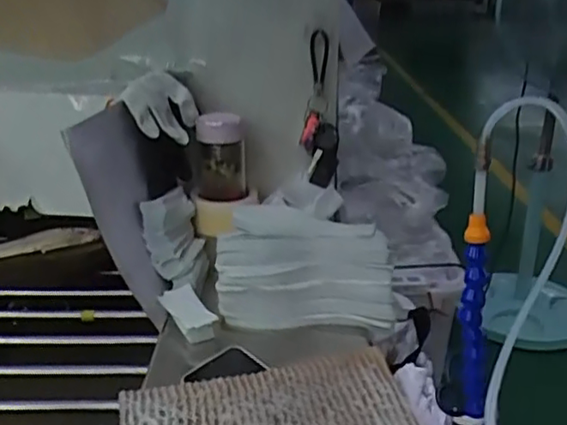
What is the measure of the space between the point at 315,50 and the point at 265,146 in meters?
0.151

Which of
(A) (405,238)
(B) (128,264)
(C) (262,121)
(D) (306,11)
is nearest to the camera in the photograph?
(B) (128,264)

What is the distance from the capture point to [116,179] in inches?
28.77

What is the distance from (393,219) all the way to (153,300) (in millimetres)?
829

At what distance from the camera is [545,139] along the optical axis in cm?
193.3

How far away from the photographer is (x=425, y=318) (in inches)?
39.23

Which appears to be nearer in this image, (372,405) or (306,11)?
(372,405)

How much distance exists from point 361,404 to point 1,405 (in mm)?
398

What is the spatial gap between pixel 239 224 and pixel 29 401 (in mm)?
303

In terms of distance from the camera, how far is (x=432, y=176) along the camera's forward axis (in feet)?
6.308

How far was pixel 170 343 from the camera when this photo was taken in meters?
0.727

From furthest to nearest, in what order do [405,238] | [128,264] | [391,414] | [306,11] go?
1. [405,238]
2. [306,11]
3. [128,264]
4. [391,414]

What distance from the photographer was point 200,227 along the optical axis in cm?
83.2

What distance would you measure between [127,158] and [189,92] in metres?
0.121

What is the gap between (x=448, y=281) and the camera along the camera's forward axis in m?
1.466

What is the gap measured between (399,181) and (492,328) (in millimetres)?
564

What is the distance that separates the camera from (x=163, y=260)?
78.1 centimetres

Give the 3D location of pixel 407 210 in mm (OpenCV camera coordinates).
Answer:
(344, -6, 1716)

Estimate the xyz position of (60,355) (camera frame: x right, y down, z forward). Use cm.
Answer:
(-27.2, 17.5, 77.8)

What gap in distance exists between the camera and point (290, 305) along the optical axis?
28.74 inches

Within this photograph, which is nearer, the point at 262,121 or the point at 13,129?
the point at 13,129

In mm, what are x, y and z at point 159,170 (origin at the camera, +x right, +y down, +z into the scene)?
(-157, -54, 796)

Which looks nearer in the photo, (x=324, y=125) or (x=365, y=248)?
(x=365, y=248)
